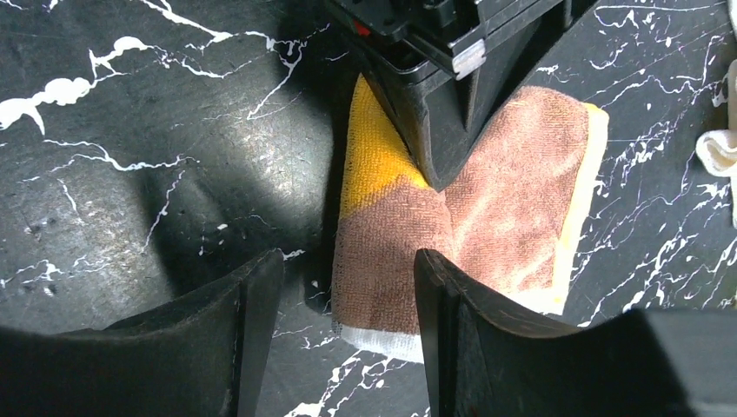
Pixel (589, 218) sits 0.264 m from the camera.
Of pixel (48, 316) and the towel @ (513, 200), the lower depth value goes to pixel (48, 316).
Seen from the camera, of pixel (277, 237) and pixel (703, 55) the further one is pixel (703, 55).
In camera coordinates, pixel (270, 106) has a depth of 0.159 m.
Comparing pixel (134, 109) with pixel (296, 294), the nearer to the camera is pixel (134, 109).
